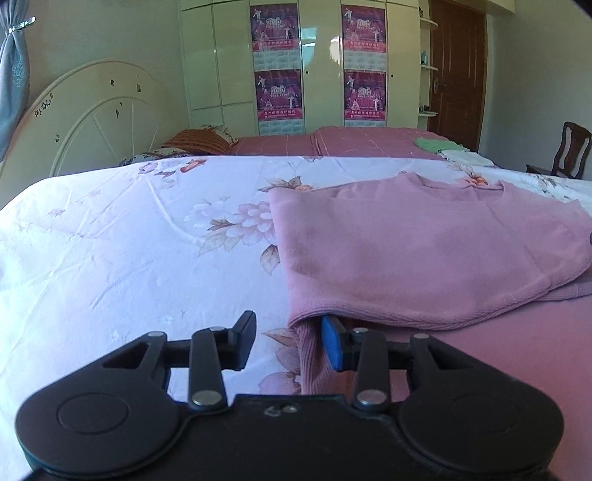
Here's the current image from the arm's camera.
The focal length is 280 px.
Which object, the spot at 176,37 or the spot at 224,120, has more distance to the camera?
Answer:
spot at 224,120
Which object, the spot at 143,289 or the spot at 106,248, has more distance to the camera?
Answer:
spot at 106,248
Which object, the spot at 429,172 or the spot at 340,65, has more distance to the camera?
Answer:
spot at 340,65
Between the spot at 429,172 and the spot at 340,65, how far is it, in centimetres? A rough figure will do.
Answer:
215
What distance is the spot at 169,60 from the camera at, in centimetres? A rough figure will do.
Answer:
164
